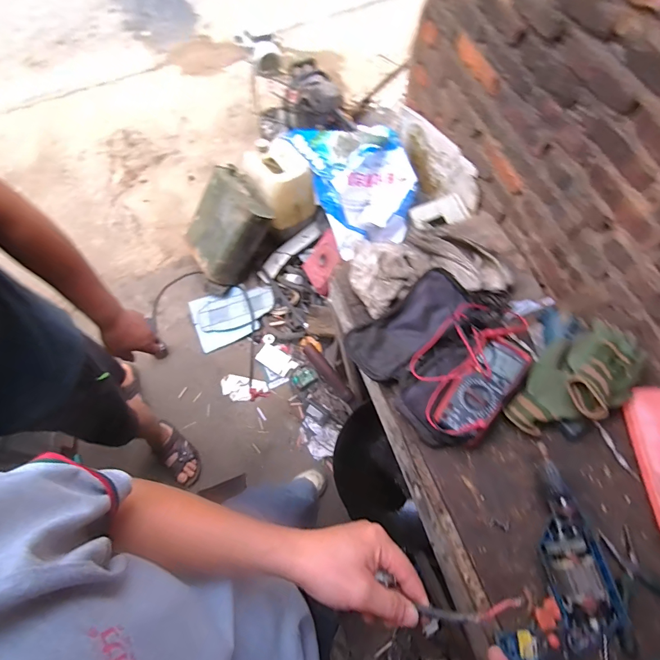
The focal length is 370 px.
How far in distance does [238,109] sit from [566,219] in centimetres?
221.7

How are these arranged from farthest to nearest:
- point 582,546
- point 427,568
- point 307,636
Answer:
point 427,568 → point 582,546 → point 307,636

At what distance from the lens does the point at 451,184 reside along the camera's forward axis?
1.322 m

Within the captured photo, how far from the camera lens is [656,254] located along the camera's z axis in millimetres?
747

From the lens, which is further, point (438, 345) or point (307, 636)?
point (438, 345)

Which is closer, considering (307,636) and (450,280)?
(307,636)

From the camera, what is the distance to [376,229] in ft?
4.541

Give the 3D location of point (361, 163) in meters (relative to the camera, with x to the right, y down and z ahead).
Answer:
(0.118, -0.628, 1.408)

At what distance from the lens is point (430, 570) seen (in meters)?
0.776

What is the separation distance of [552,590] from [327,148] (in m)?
1.481

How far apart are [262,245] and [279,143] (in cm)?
41.3

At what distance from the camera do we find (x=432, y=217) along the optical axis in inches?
49.54

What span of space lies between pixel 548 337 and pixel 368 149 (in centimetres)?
103.3

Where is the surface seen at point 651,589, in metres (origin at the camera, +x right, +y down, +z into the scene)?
(0.458, 0.370, 0.533)

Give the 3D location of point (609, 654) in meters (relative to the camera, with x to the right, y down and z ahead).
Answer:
(0.371, 0.431, 0.497)

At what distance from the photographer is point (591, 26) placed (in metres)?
0.737

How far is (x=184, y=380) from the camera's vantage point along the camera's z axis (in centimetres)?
151.9

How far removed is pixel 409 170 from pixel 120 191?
5.733 ft

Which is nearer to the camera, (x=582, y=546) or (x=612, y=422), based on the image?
(x=582, y=546)

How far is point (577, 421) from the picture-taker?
601 mm

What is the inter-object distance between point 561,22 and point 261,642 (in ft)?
3.880

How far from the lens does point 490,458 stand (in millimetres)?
608

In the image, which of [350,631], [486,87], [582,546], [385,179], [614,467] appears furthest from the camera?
[385,179]
